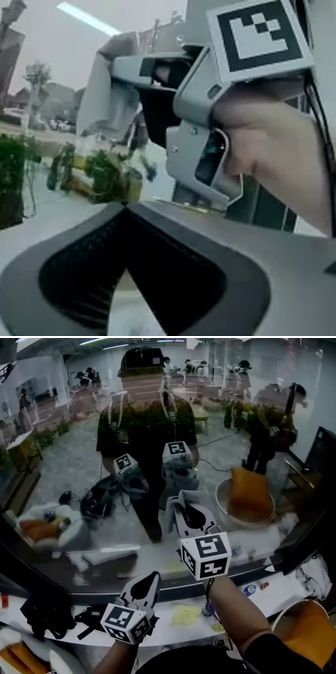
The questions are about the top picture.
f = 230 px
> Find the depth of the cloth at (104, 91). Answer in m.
0.218 m.
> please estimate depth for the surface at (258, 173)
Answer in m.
0.183 m.
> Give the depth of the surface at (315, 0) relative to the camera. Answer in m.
1.463 m.
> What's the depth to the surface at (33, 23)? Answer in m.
0.338 m.
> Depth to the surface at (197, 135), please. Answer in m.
0.177 m.
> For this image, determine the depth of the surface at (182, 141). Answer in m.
0.183 m.
